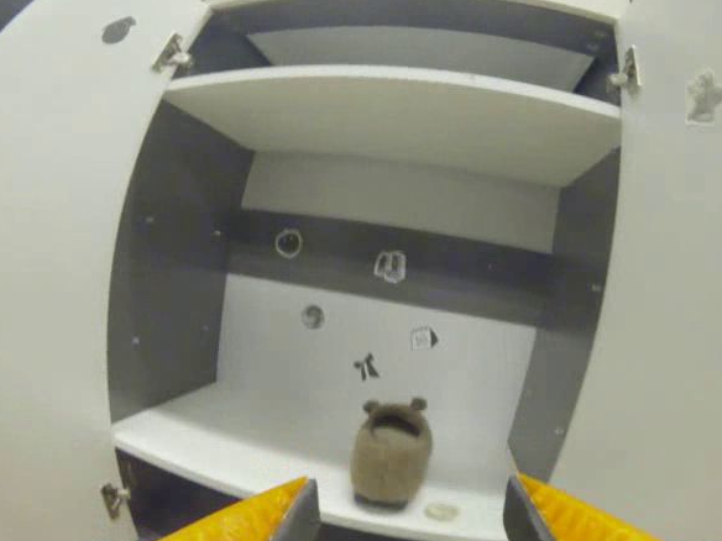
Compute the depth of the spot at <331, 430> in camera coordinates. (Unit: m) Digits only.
0.50
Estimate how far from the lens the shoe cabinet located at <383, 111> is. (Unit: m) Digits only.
0.41
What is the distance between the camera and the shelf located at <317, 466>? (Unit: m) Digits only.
0.39
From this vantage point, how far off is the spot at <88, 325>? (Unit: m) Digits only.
0.33
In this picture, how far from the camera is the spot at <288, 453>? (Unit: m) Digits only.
0.41
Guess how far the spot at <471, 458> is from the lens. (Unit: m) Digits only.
0.44
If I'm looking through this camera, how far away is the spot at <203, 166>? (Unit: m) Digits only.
0.52
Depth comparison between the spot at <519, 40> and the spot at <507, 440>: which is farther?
spot at <507, 440>
